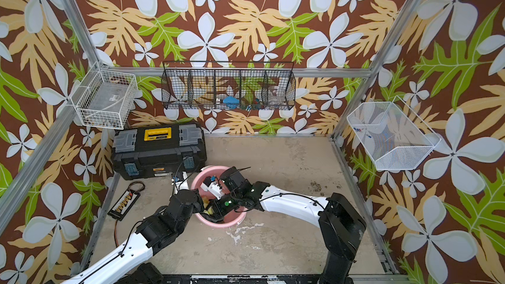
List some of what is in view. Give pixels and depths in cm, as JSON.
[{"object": "black wire basket", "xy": [215, 84], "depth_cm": 98.9}, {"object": "white wire basket", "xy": [105, 99], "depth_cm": 87.0}, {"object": "aluminium frame corner post", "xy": [397, 30], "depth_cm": 81.2}, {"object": "white mesh basket", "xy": [395, 138], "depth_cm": 82.9}, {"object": "blue item in basket", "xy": [231, 101], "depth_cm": 96.2}]
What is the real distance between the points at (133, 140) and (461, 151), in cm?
112.7
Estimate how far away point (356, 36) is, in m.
0.849
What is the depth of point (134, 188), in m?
1.002
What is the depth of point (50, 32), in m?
0.691
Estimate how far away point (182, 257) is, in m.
0.830
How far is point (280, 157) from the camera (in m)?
1.140
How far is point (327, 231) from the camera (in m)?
0.472
